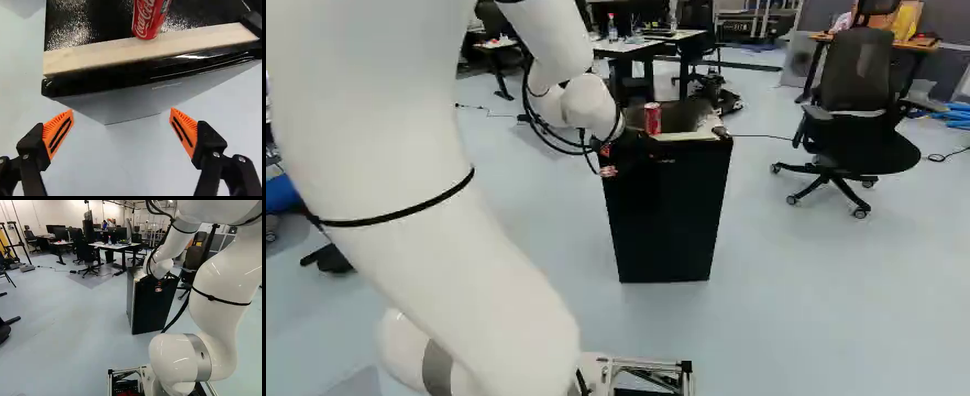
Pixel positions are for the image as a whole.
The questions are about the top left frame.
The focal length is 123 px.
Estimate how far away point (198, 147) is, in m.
0.114
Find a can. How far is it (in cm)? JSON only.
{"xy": [155, 2], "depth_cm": 17.0}
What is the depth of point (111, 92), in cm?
23.2
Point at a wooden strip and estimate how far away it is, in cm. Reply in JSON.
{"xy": [90, 56], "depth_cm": 22.3}
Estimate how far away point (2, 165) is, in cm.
9.6
